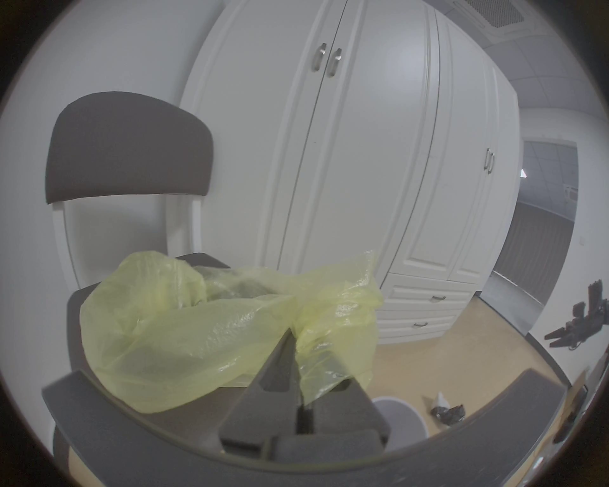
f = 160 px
How much further away from here is the spot at [432, 332] than the spot at [433, 206]? Roughly is fine. Use a full sentence.
The front-to-back separation from the spot at [433, 206] back to the spot at [432, 332] is 30 centimetres.

How much further away from here is the spot at [405, 285] than the spot at [427, 168]? Roughly is fine. Use a full sentence.
The front-to-back separation from the spot at [427, 168] back to the spot at [405, 285] is 16 centimetres.

Checking: how far is the spot at [303, 97] from my camera right now? Roughly is fine. Use a full sentence.
Along the camera's viewing axis, the spot at [303, 97] is 35 centimetres out.

How far is the spot at [432, 332] from the spot at [427, 168]? Roughly is fine. Use a full sentence.
The spot at [427, 168] lies at a distance from the spot at [432, 332] of about 97 centimetres.

What's the distance between the spot at [303, 97] and the spot at [312, 134]? Roughly is fine. Use a full sentence.
Going straight from the spot at [303, 97] to the spot at [312, 134] covers 11 centimetres.

